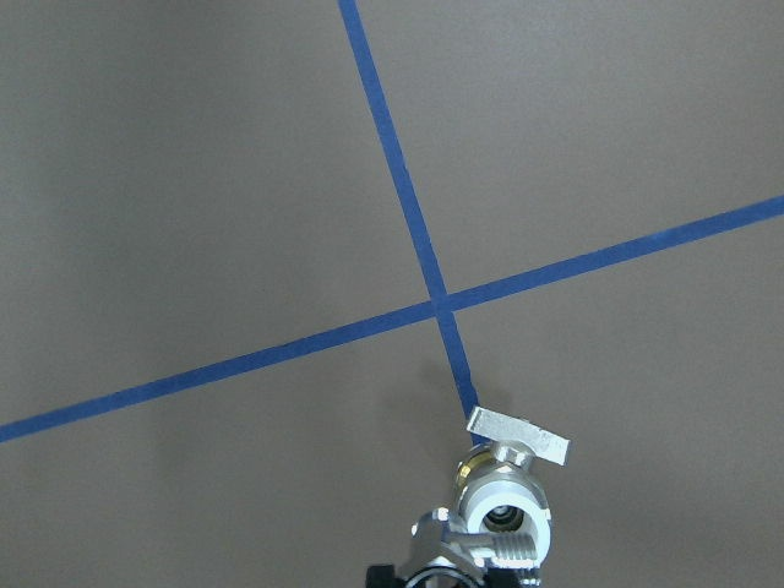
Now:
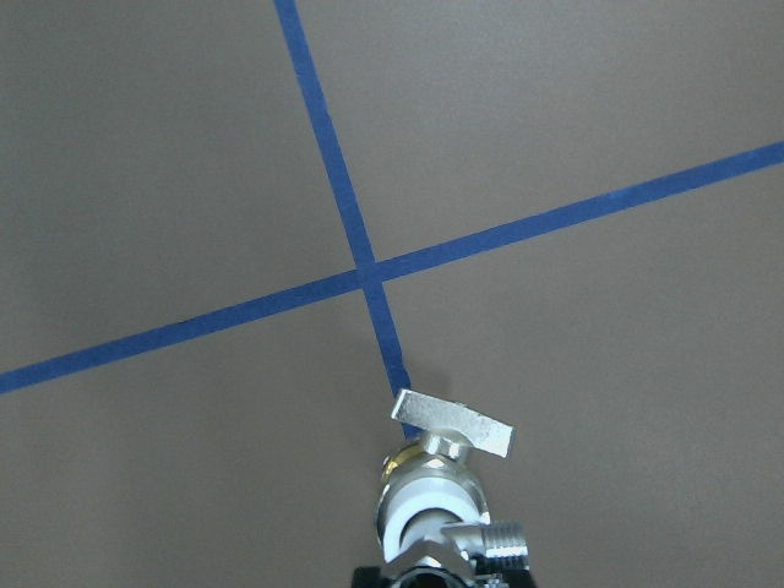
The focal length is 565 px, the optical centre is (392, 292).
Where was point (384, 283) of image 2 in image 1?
[454, 312]
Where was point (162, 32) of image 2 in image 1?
[264, 99]
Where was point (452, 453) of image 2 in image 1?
[518, 461]
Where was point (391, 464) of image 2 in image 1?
[464, 468]
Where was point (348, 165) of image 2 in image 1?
[423, 212]
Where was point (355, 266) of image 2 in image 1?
[430, 298]
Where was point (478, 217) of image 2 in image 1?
[536, 256]
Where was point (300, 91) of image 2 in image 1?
[382, 148]
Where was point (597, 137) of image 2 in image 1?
[640, 186]
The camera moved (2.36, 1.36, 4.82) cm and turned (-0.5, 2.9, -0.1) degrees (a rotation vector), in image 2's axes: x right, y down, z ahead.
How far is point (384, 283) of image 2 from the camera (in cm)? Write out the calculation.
Match in image 1: (454, 312)
Lens distortion: small
With the camera's turn undone = (454, 312) rotated by (0.5, -2.9, 0.1) degrees = (425, 307)
Parallax in x = 425 − 384 = 41 px
Pixels from centre = 425 − 392 = 33 px
Depth = (focal length × move right − pixels from centre × move ahead) ÷ parallax = (565 × 2.36 − 33 × 4.82) ÷ 41 = (1333.4 − 159.06) ÷ 41 = 1174.34 ÷ 41 = 28.6 cm
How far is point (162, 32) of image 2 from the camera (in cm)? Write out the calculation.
Match in image 1: (264, 99)
Lens distortion: small
With the camera's turn undone = (264, 99) rotated by (0.5, -2.9, 0.1) degrees = (233, 91)
Parallax in x = 233 − 162 = 71 px
Pixels from centre = 233 − 392 = -159 px
Depth = (focal length × move right − pixels from centre × move ahead) ÷ parallax = (565 × 2.36 − (-159) × 4.82) ÷ 71 = (1333.4 − (-766.38)) ÷ 71 = 2099.78 ÷ 71 = 29.6 cm
